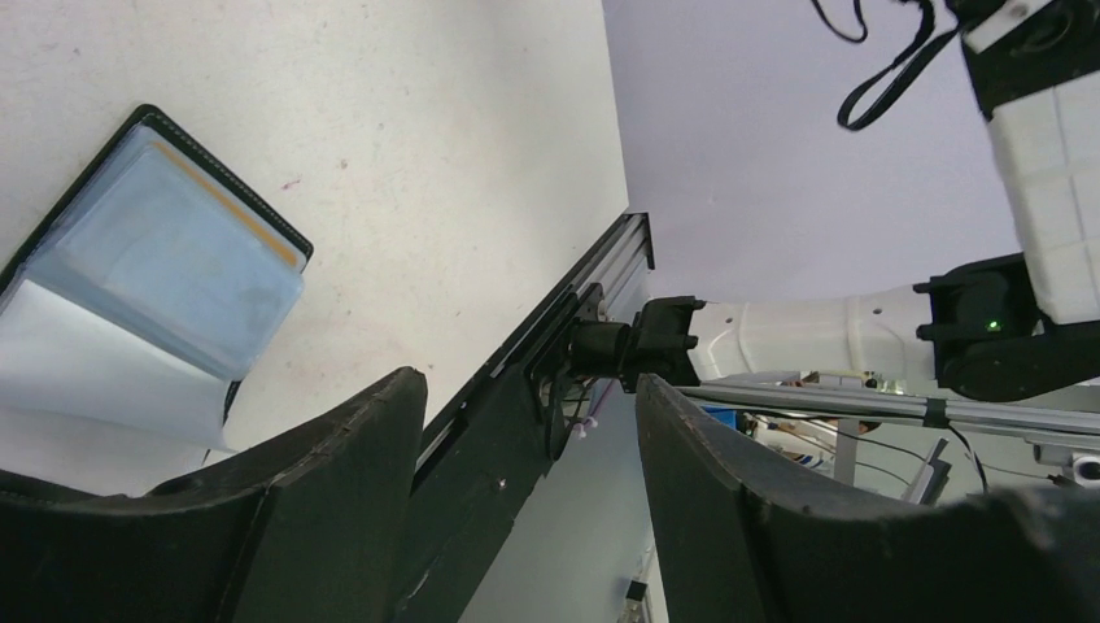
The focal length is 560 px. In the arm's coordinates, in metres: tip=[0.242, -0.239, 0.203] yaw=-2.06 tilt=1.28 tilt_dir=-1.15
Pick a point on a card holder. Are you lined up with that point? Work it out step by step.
Card holder: pixel (143, 299)
Where the gripper would land if lowered straight down: (128, 349)
Gap right in the picture ≈ 0.000 m
Gap up in the picture ≈ 0.021 m
Picture right, in the arm's axes = (cos(yaw), sin(yaw)) = (cos(-2.06), sin(-2.06)) = (-0.470, -0.883)
Picture up, in the arm's axes = (-sin(yaw), cos(yaw)) = (0.883, -0.470)
Move = gap right * picture right + gap up * picture up = 0.000 * (-0.470, -0.883) + 0.021 * (0.883, -0.470) = (0.019, -0.010) m
Target = tip + move = (0.242, -0.239) + (0.019, -0.010) = (0.261, -0.249) m
Distance to move = sqrt(0.019^2 + (-0.010)^2) = 0.021 m
Lined up (within 0.02 m)? 0.021 >= 0.02, so no
